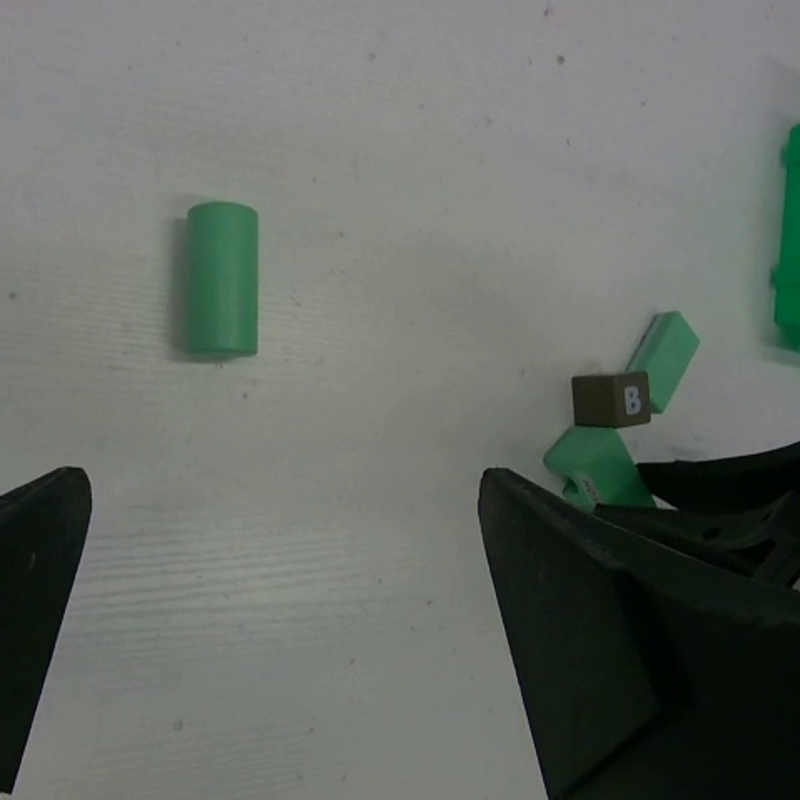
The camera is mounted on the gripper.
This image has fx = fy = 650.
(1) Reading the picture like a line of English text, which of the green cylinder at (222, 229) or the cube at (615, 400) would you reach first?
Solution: the green cylinder
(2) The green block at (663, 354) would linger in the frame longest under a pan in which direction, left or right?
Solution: right
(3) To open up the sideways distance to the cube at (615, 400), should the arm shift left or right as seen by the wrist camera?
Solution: left
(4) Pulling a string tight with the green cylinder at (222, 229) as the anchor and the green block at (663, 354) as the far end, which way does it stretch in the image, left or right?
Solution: right
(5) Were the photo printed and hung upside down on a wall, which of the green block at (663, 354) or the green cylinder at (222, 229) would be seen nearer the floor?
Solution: the green cylinder
